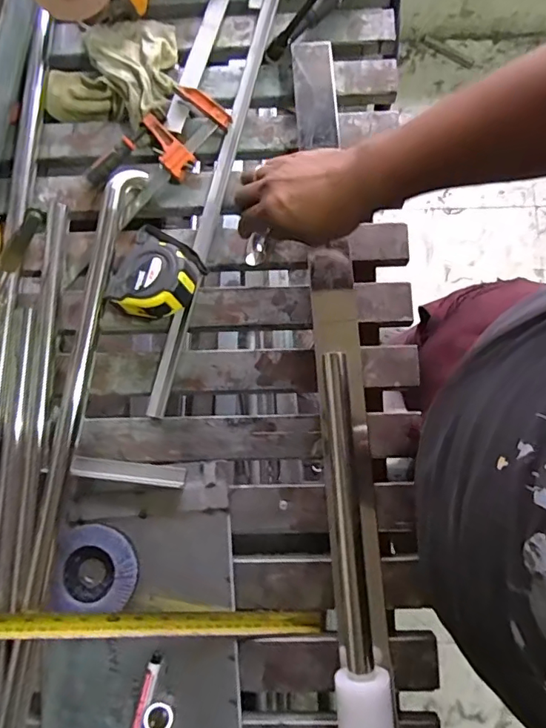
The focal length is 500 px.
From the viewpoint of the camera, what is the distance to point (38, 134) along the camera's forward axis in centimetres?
63.3

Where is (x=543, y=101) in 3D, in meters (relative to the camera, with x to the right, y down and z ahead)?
(0.199, -0.194, 0.350)

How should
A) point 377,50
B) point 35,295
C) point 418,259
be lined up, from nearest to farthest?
point 35,295 < point 377,50 < point 418,259

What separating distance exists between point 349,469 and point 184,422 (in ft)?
0.623

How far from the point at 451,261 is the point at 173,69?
3.474 feet

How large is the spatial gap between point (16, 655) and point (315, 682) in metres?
0.307

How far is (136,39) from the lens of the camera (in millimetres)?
635

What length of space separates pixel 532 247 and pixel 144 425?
133.3cm

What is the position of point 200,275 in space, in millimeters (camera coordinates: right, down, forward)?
(-83, -104, 579)

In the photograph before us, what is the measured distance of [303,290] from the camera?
1.940 ft

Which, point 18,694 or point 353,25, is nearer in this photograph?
point 18,694

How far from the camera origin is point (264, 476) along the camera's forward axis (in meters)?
0.565

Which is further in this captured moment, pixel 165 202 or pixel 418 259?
pixel 418 259

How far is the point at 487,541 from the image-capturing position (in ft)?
1.052

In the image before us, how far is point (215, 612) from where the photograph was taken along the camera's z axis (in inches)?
21.31

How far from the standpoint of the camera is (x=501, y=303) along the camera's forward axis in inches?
22.53

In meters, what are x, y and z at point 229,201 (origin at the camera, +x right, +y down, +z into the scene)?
(-0.053, -0.203, 0.614)

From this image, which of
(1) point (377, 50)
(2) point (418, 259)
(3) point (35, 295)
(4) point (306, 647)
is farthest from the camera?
(2) point (418, 259)

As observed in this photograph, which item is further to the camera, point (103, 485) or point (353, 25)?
point (353, 25)

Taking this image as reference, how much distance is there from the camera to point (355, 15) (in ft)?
2.110

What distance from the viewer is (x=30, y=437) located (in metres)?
0.572

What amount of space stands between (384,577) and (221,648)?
0.181 meters

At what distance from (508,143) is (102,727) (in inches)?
25.93
